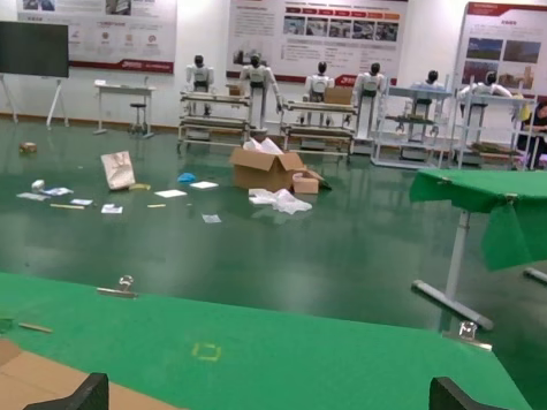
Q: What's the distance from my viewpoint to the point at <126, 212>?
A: 3.672 metres
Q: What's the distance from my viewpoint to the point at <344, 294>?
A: 2.663 metres
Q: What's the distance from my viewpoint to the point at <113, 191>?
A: 4.160 metres
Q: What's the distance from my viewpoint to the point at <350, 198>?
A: 4.525 metres
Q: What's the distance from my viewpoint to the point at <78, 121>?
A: 7.531 metres
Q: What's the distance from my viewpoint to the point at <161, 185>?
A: 4.514 metres
